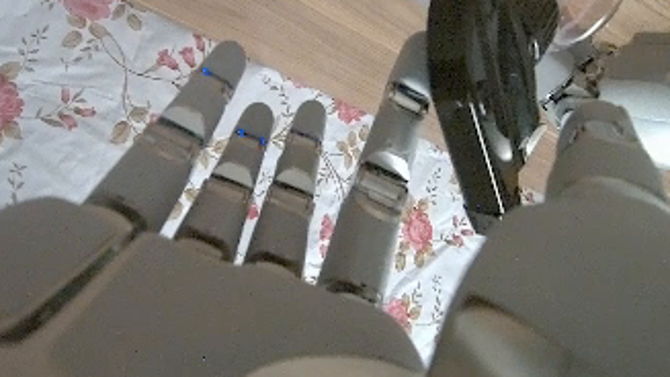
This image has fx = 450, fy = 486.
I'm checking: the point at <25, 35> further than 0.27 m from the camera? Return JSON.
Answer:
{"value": true}
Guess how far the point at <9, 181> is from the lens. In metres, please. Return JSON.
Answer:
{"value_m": 0.496}
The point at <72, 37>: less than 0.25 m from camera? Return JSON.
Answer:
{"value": false}
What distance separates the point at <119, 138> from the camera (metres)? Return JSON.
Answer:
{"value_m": 0.547}
